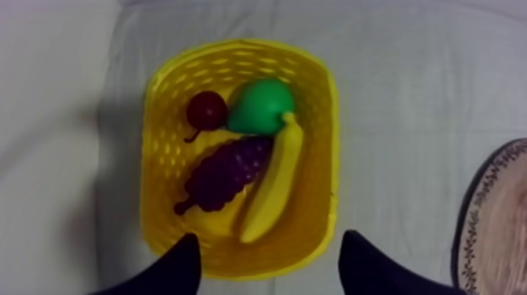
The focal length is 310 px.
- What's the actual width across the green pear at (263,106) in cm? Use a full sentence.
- In reality, the green pear at (263,106) is 5.8 centimeters wide.
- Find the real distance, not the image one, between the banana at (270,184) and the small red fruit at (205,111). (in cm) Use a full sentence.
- In the real scene, the banana at (270,184) and the small red fruit at (205,111) are separated by 11.2 centimeters, point to point.
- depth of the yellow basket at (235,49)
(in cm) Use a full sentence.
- From the lens, the yellow basket at (235,49) is about 30.4 centimeters away.
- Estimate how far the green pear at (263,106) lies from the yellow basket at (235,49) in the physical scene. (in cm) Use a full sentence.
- The direct distance between the yellow basket at (235,49) and the green pear at (263,106) works out to 7.1 centimeters.
